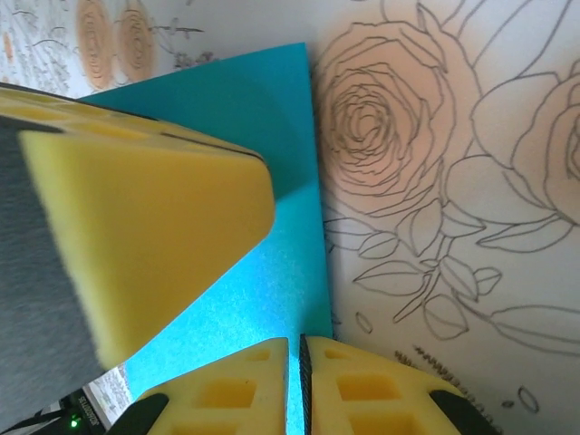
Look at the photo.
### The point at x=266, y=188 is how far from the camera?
Approx. 0.070 m

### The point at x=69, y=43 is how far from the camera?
Approx. 0.178 m

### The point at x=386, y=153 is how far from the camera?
Approx. 0.072 m

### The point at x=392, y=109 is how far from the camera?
Approx. 0.069 m

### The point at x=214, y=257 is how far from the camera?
Approx. 0.062 m

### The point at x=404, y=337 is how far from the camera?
Approx. 0.079 m

